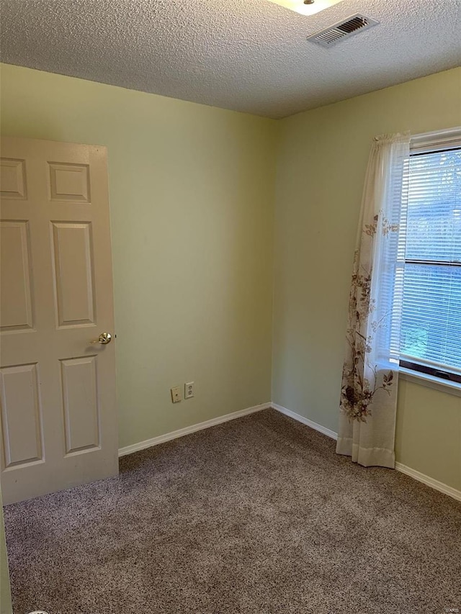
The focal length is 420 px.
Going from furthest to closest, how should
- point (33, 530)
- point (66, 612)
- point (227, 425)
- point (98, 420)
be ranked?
point (227, 425) > point (98, 420) > point (33, 530) > point (66, 612)

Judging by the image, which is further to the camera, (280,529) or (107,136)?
(107,136)

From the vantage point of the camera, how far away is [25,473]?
2.50 meters

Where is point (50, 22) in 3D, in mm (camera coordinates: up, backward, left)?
(1244, -1843, 789)

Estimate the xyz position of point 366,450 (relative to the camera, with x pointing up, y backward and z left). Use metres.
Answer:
(-0.97, -2.85, -0.92)

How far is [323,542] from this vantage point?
2189 mm

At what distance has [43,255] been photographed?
239 centimetres

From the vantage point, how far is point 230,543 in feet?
7.15

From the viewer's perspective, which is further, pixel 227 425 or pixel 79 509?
pixel 227 425

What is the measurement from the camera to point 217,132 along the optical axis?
321 centimetres

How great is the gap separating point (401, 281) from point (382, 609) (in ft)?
5.78

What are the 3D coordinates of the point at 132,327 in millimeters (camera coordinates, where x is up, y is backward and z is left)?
(-143, -2994, 699)

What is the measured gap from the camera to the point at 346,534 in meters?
2.25

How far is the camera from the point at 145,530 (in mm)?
2271

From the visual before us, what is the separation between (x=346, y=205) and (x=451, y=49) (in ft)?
3.63

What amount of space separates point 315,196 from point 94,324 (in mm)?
1894

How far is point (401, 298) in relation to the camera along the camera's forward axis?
8.87 feet

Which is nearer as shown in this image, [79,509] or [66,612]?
[66,612]

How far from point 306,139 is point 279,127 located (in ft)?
1.17

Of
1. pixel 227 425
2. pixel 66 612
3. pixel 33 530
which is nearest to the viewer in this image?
pixel 66 612

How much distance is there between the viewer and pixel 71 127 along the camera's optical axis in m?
2.59

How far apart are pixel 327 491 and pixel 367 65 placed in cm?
250

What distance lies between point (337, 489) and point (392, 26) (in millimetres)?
2515
